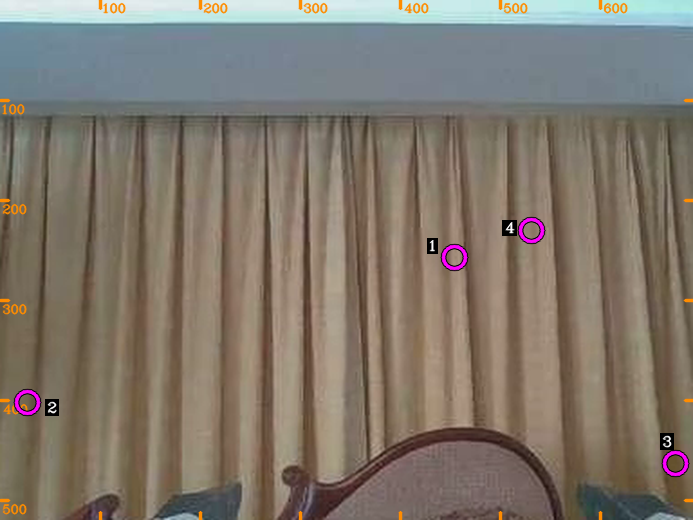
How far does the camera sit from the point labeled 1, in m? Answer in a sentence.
The range from the camera to the point labeled 1 is 2.82 metres.

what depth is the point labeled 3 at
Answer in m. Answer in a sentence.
From the lens, the point labeled 3 is about 2.62 metres away.

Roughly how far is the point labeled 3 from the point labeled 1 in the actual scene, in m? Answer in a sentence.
The point labeled 1 lies at a distance from the point labeled 3 of about 1.18 metres.

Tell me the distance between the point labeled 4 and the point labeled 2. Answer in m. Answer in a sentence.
As the crow flies, the point labeled 4 to the point labeled 2 is 2.07 metres.

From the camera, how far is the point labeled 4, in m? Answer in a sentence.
The distance from the camera to the point labeled 4 is 2.85 metres.

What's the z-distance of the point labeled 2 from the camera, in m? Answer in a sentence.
From the lens, the point labeled 2 is about 2.67 metres away.

